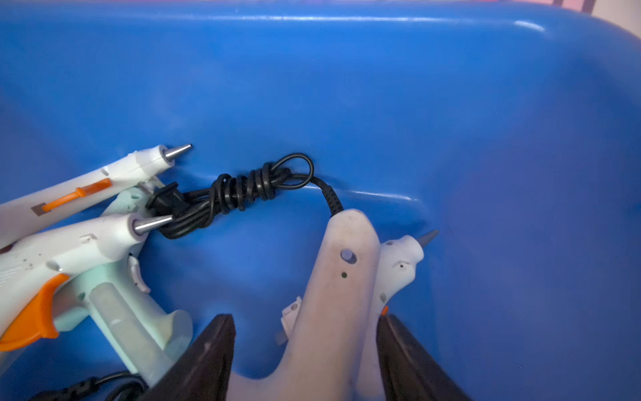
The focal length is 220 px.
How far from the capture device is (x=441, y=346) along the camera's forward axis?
136 mm

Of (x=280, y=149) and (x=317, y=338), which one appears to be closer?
(x=317, y=338)

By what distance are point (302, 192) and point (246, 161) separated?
5.9cm

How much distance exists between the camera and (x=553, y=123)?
96 mm

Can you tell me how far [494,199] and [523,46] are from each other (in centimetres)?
6.8

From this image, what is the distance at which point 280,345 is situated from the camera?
15.1 centimetres

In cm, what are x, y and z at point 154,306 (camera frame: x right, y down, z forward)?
(-10.1, 6.5, 14.7)

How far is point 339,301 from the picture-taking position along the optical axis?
114 millimetres

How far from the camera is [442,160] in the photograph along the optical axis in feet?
0.523

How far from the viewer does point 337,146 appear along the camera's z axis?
0.593 ft

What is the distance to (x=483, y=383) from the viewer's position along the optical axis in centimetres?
10.5

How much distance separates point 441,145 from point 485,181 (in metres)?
0.038

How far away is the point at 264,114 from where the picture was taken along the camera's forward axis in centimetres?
16.9

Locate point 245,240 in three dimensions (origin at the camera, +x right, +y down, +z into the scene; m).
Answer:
(-0.054, 0.032, 0.190)

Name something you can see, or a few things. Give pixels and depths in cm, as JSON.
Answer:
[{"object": "white gun", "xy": [333, 294], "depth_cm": 11.6}]

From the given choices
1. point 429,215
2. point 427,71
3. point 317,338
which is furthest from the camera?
point 429,215

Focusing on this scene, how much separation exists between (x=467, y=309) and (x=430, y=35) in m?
0.138

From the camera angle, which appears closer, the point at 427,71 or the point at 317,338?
the point at 317,338
